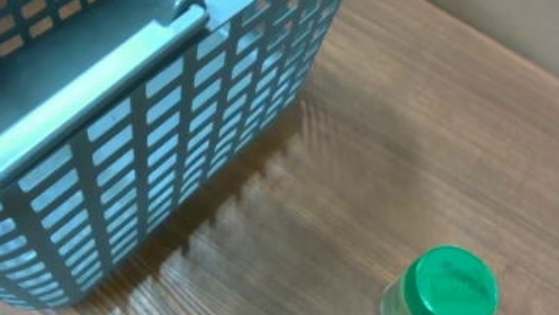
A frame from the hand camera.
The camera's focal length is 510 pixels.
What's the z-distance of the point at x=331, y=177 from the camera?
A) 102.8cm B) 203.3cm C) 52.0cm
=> C
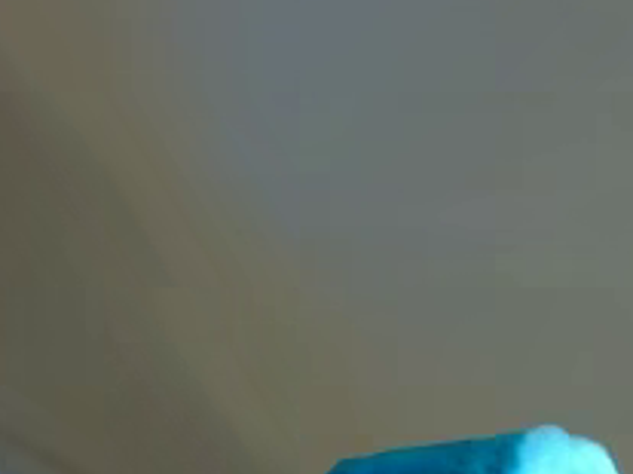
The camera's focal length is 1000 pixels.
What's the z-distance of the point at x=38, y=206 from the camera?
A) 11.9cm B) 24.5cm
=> B
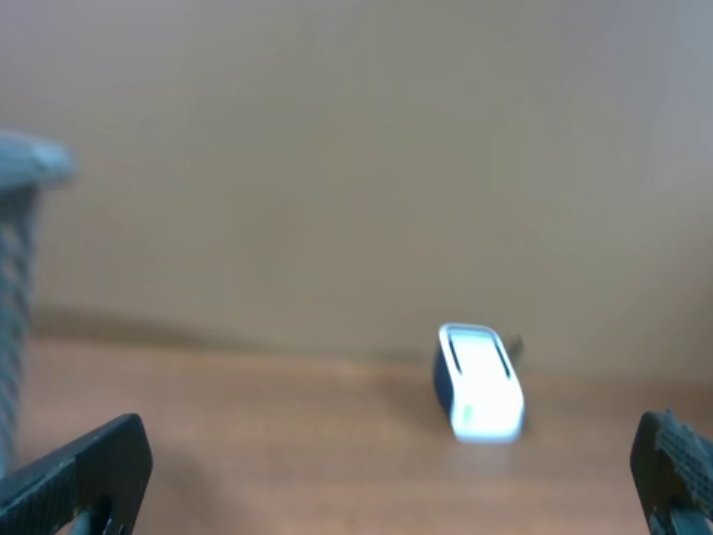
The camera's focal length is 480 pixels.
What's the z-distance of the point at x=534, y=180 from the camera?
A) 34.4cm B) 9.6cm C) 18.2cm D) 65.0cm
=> D
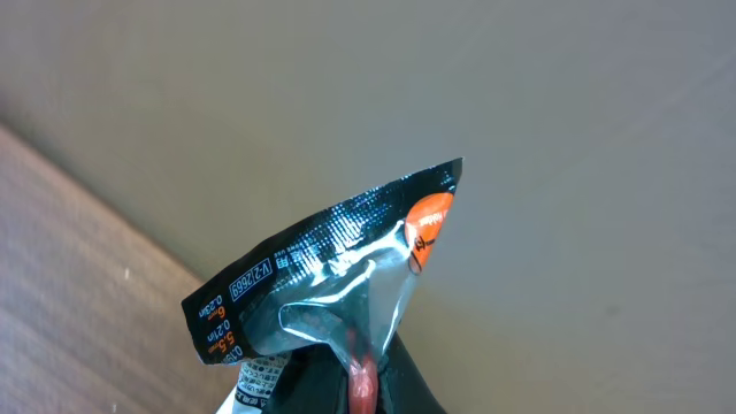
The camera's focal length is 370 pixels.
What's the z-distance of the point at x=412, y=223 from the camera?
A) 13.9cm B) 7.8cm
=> B
